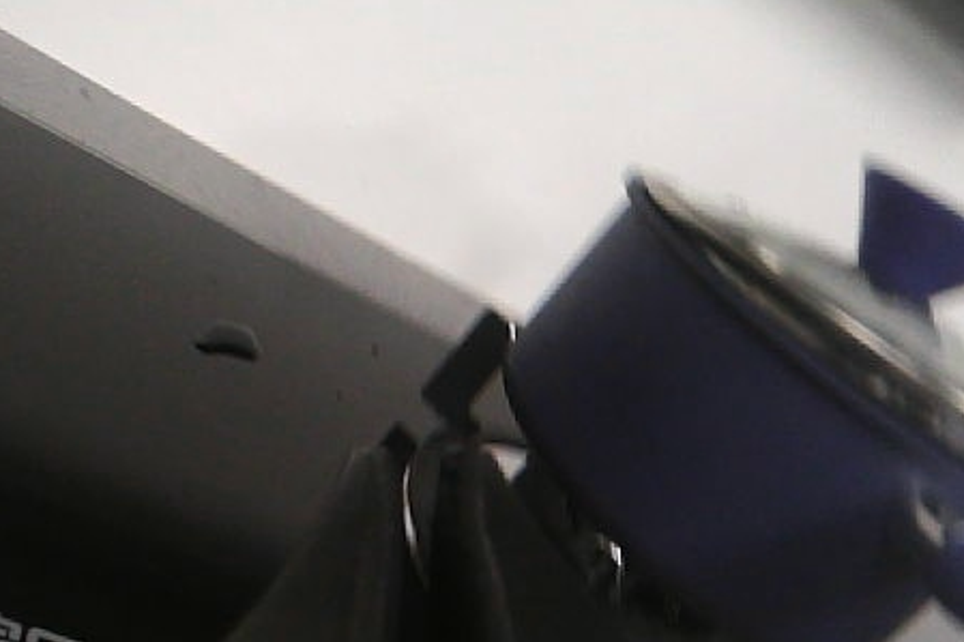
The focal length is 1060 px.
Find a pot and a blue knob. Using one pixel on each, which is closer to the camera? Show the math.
Pot: pixel (724, 441), depth ≈ 30.1 cm
Blue knob: pixel (915, 235), depth ≈ 33.2 cm
Depths: 30.1 < 33.2
Closer to the camera: pot
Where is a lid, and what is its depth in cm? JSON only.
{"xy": [851, 323], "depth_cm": 28.7}
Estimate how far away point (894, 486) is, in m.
0.29
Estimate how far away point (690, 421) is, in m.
0.31
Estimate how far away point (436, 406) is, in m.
0.44
